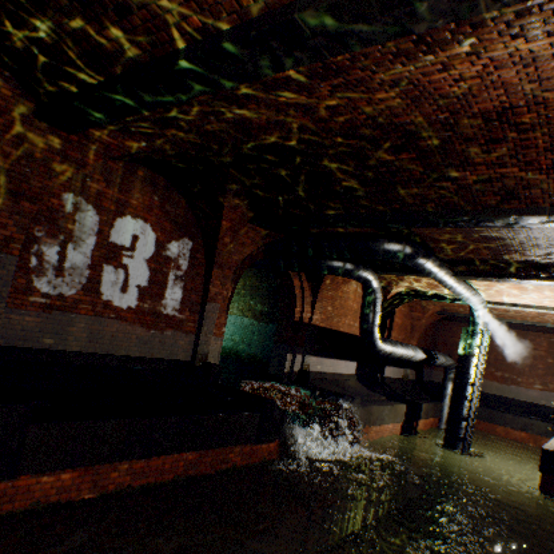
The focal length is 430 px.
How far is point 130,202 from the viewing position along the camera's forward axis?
9045 mm

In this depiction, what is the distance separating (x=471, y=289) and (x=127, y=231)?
35.0 ft

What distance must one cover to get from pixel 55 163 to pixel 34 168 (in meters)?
0.34

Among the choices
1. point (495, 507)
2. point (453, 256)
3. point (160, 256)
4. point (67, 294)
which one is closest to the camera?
point (67, 294)

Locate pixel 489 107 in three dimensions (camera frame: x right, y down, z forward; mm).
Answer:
(2390, -1892, 5149)

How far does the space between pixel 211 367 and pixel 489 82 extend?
26.7 ft

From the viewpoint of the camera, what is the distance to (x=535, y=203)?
266 inches

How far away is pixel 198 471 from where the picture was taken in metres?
7.99

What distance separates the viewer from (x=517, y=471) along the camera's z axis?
2071 centimetres

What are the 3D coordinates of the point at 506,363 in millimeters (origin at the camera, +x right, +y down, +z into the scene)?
(12710, 4945, 24089)

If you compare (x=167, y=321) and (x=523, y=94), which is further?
(x=167, y=321)

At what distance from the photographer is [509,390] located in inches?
933

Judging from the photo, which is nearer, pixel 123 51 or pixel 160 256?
pixel 123 51

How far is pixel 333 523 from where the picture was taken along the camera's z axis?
1266 cm

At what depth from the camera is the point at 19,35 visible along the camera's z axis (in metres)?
5.04

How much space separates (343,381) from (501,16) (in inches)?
573

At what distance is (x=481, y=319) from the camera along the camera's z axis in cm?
1611

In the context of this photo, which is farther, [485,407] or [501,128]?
[485,407]

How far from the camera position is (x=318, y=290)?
14.5m

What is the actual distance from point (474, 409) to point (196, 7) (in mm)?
16277

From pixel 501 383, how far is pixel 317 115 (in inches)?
912

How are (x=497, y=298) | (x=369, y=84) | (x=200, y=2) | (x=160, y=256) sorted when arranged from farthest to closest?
(x=497, y=298)
(x=160, y=256)
(x=369, y=84)
(x=200, y=2)

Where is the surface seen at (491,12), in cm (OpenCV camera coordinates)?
(161, -198, 349)
